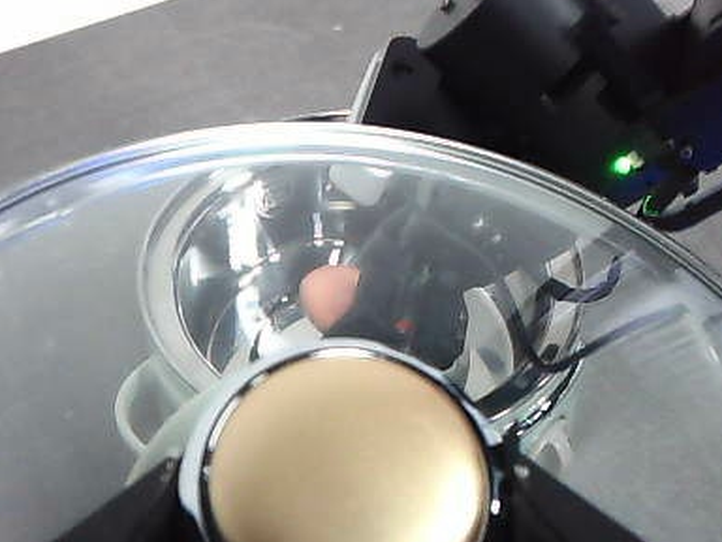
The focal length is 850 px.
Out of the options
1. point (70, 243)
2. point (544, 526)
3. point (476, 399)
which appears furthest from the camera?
point (476, 399)

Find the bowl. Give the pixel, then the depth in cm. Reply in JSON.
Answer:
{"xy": [220, 255], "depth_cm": 19.8}

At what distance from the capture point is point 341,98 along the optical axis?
78.0 cm

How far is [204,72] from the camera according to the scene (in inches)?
31.63

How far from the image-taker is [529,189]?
0.20m

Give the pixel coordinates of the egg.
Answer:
(329, 296)

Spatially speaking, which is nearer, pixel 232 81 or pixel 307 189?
pixel 307 189

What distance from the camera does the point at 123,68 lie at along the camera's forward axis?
80.8 centimetres

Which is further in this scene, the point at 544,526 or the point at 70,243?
the point at 70,243

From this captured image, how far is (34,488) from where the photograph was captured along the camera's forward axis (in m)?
0.19

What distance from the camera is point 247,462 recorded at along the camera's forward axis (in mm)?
106

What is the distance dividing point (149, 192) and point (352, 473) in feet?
0.35

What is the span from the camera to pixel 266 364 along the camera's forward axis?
0.382ft

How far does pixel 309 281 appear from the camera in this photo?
203 mm

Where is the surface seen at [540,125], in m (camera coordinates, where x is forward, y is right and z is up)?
(0.317, 0.066, 0.053)

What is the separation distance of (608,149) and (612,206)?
0.13 metres

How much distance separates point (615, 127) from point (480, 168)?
139mm

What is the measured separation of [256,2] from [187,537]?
2.743ft

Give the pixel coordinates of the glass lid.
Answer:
(10, 396)

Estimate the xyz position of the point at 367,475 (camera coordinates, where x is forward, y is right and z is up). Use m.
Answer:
(0.106, 0.001, -0.026)
